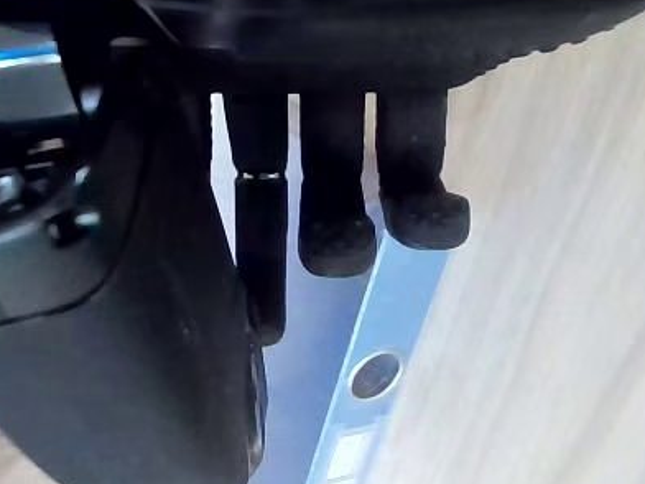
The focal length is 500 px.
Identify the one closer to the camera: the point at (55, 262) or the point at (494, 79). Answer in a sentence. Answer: For the point at (55, 262) versus the point at (494, 79), closer to the camera is the point at (55, 262).
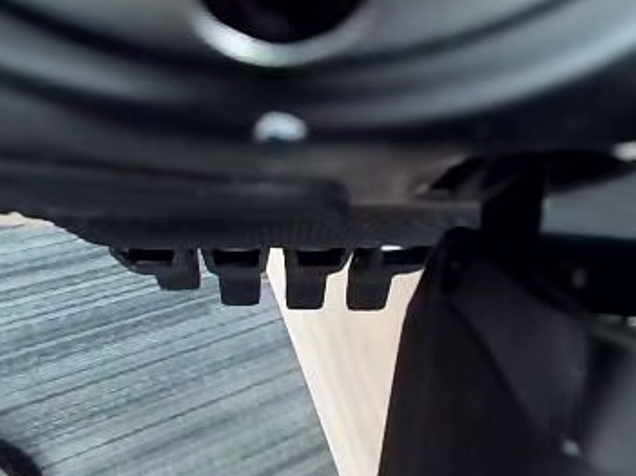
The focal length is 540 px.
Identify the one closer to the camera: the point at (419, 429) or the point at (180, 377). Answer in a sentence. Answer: For the point at (419, 429) versus the point at (180, 377), closer to the camera is the point at (419, 429).
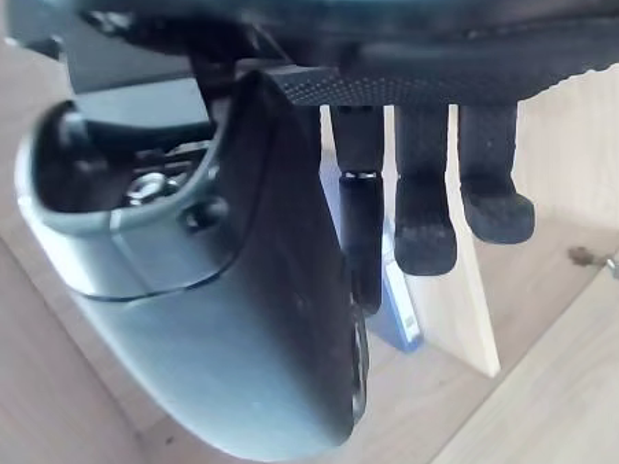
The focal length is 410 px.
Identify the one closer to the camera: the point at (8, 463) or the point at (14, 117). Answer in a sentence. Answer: For the point at (8, 463) versus the point at (14, 117), closer to the camera is the point at (8, 463).
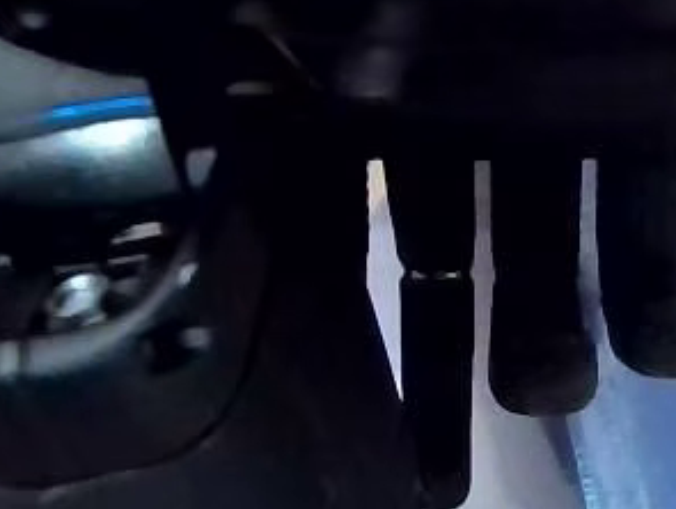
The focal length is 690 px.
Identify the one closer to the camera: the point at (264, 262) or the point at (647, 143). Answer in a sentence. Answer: For the point at (264, 262) versus the point at (647, 143), closer to the camera is the point at (264, 262).
